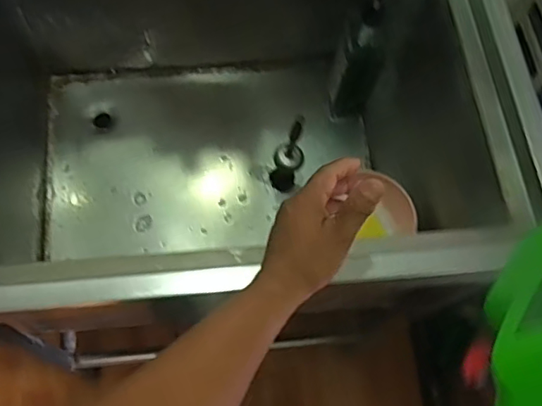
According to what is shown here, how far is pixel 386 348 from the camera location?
4.451ft

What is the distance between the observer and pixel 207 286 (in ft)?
1.616

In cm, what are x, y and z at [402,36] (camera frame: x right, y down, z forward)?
(21.2, -27.2, 90.4)

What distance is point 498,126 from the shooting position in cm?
63.7

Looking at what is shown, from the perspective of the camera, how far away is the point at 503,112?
64.1 centimetres

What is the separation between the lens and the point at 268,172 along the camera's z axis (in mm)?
1034

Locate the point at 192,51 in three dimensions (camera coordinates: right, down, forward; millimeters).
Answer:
(-168, -311, 1105)

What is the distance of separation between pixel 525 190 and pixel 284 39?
0.614 meters

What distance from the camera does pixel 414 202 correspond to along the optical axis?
813mm

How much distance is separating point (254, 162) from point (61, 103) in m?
0.409

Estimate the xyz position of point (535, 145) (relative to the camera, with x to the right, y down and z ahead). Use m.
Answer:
(0.286, -0.060, 0.599)

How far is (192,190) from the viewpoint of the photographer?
101.3cm

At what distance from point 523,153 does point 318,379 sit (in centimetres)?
89.6

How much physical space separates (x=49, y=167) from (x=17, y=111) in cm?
14.4

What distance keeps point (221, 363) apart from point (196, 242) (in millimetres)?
612

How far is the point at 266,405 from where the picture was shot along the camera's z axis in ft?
4.217

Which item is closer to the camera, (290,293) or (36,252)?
(290,293)

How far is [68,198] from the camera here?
0.973 meters

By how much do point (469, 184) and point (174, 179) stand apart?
54.6cm
